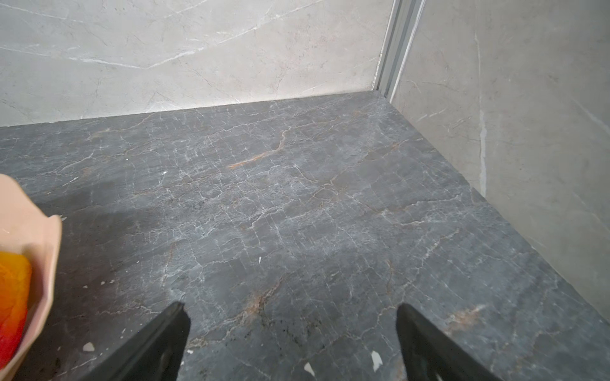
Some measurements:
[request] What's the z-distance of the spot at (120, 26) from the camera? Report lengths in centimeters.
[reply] Approx. 32 cm
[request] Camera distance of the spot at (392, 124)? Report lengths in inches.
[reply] Approx. 14 in
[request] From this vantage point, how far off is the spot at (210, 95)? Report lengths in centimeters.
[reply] Approx. 39 cm
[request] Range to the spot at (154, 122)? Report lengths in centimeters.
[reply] Approx. 36 cm
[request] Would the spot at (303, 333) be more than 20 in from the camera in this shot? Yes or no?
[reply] No
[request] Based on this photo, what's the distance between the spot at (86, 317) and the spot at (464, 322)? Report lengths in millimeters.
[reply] Approx. 294 mm
